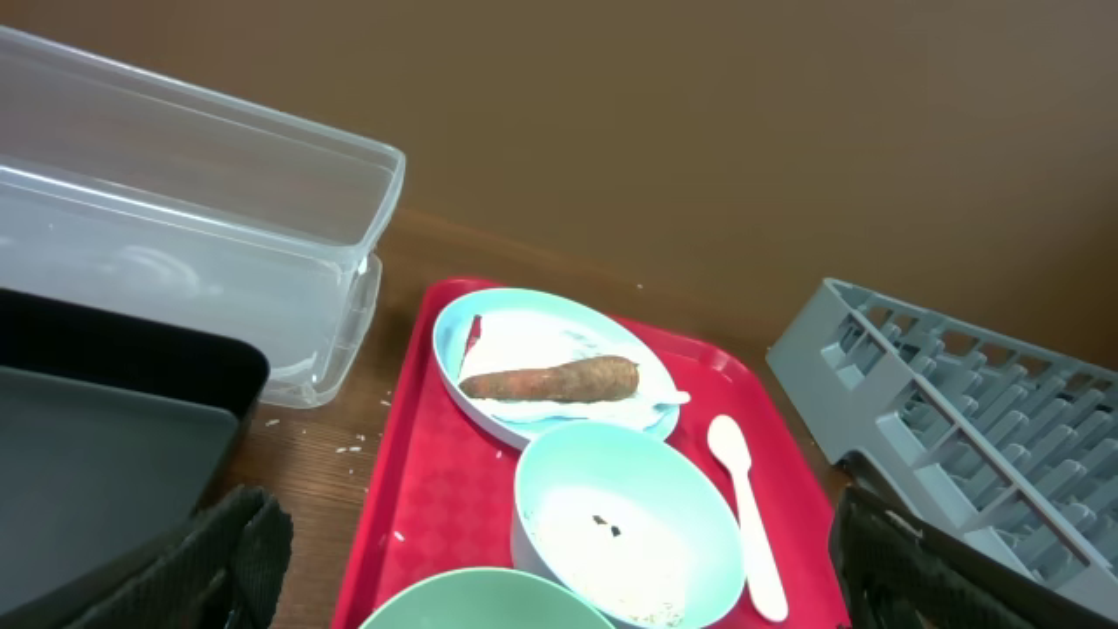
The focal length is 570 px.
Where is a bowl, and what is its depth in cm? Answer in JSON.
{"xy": [596, 469], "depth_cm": 32.6}
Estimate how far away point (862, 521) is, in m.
0.086
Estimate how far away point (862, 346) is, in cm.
47.7
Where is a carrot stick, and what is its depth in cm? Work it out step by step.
Location: (600, 378)
Opposite edges: (469, 379), (638, 379)
Apparent span = 638 - 469 = 169 px
Actual span: about 11.9 cm
Distance from the camera = focal length * actual span / apparent span = 570 * 11.9 / 169 = 40.1 cm
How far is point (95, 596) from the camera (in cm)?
6.0
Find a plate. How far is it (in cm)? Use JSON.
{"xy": [498, 299], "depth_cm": 46.1}
